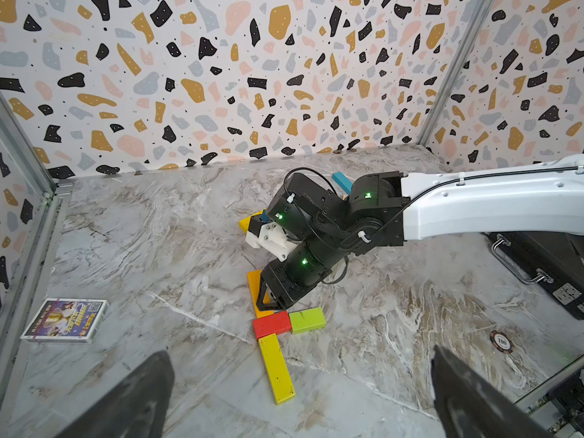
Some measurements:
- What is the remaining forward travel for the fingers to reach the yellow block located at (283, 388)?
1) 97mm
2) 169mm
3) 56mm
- 2
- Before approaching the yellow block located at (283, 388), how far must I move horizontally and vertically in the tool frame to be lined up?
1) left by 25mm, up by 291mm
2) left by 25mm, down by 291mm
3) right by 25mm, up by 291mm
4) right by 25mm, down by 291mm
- 2
